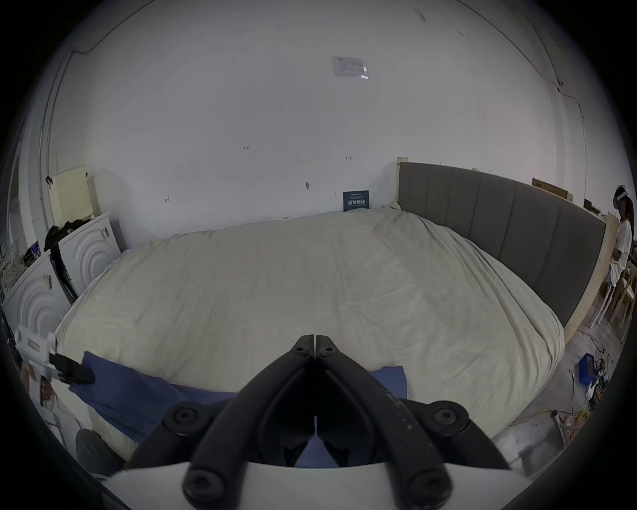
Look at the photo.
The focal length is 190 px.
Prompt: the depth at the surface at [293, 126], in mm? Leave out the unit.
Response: 927

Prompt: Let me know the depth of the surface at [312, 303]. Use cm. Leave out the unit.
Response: 43.8

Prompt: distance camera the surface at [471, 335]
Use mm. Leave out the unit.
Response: 288

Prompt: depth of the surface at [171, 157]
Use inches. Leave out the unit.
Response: 33.9

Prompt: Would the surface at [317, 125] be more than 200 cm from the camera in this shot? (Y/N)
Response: N

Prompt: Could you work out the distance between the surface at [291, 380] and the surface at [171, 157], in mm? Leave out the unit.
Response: 1415

